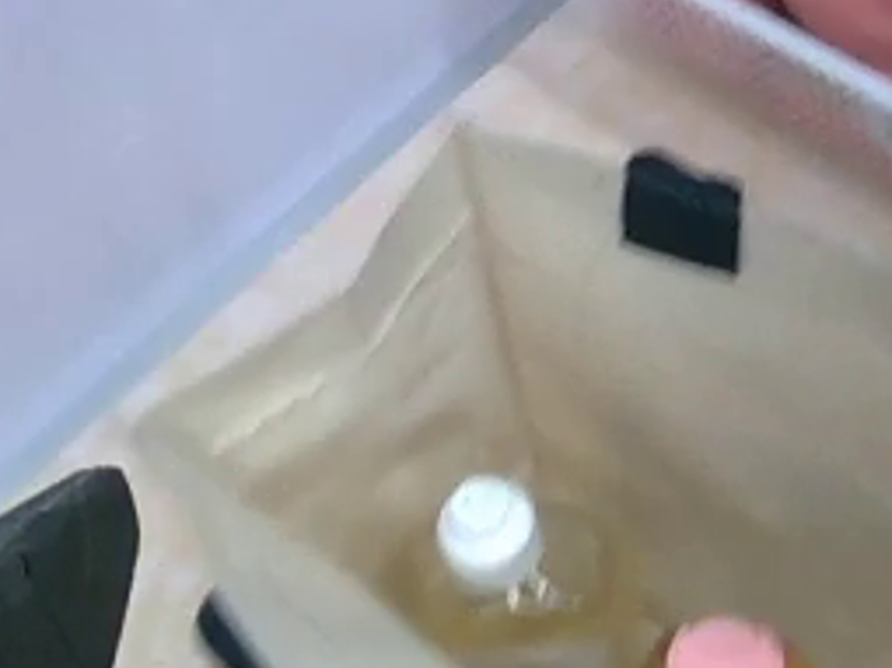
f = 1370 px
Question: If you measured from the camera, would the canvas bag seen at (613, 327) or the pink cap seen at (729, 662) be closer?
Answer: The pink cap.

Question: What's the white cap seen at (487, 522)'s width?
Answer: About 0.031 m.

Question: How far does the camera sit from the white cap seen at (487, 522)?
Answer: About 0.412 m.

